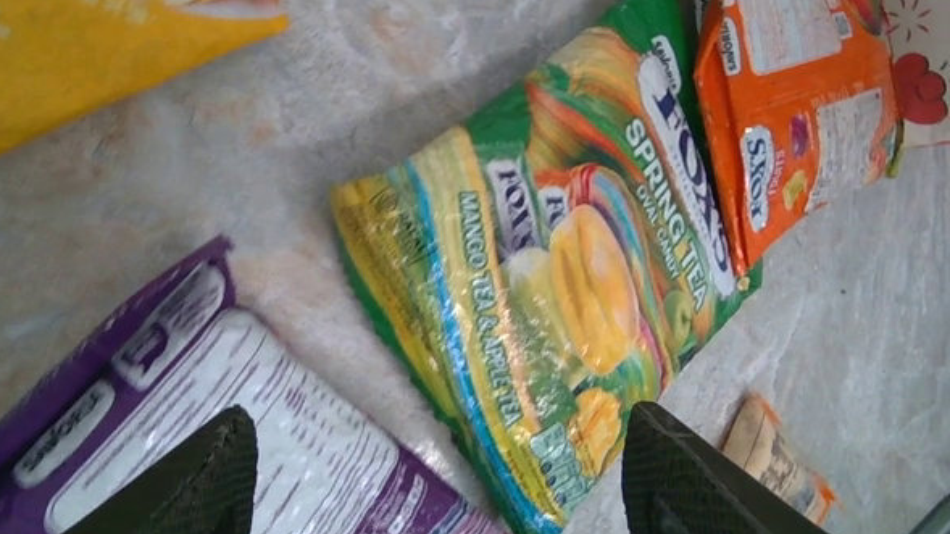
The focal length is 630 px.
In the pointing direction, the distance still to close between the jaws and the yellow-orange packet at (794, 73) is 18.8cm.
Measured from the fingertips in the gripper frame, the glossy purple plastic snack packet at (357, 525) lies 2.0cm to the left, 6.4cm down and 3.3cm forward.
The lateral offset of the yellow-orange packet at (794, 73) from the gripper fingertips is 14.7cm to the right.
